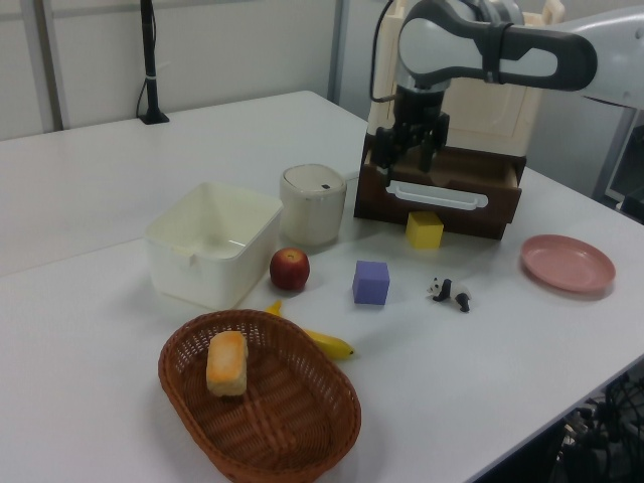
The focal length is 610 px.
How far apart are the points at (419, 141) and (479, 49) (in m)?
0.297
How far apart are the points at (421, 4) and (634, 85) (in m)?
0.269
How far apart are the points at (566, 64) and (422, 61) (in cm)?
17.6
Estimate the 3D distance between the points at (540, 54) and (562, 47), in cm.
2.4
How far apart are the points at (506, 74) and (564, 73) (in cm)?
6.5
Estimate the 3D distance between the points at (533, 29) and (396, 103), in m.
0.300
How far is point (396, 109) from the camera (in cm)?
94.7
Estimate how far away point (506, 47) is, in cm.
67.8
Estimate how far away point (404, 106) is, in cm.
93.2
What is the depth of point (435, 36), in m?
0.730
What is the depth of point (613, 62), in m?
0.627
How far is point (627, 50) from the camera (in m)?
0.618
